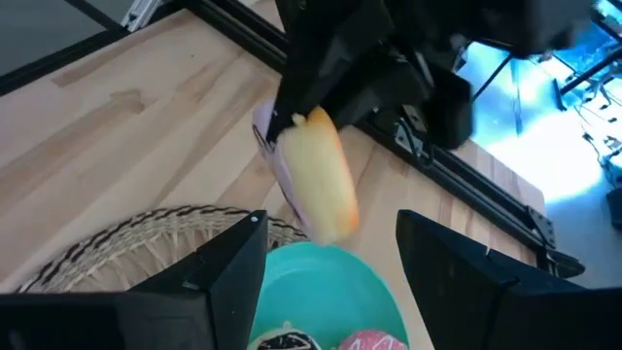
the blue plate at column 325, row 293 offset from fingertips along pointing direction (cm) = 18.3
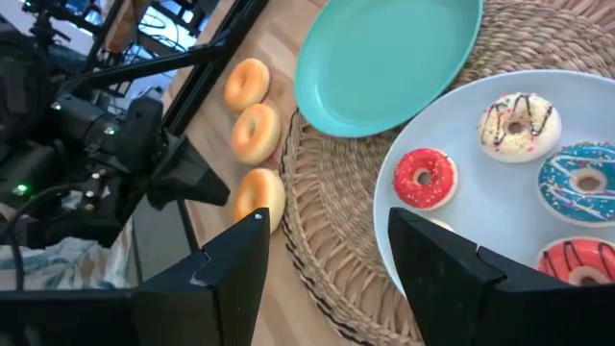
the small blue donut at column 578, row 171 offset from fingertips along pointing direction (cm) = 7.6
